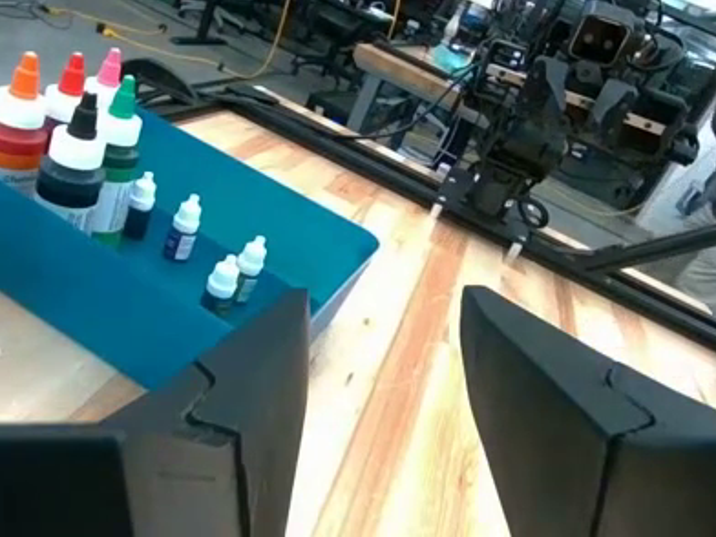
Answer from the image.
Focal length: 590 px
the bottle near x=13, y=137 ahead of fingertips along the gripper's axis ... 22.4 cm
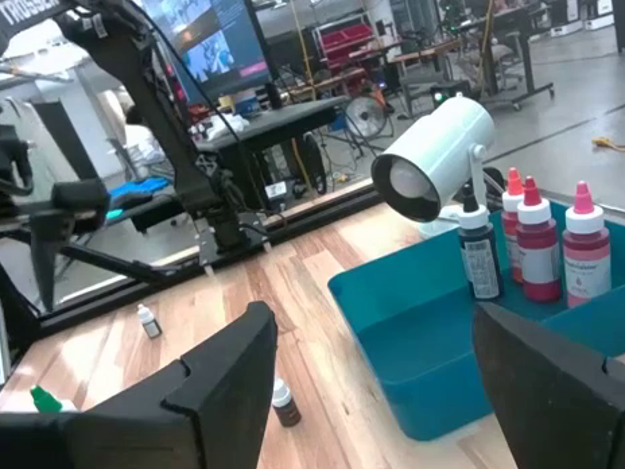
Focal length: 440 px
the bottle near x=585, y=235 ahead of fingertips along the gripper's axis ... 23.4 cm
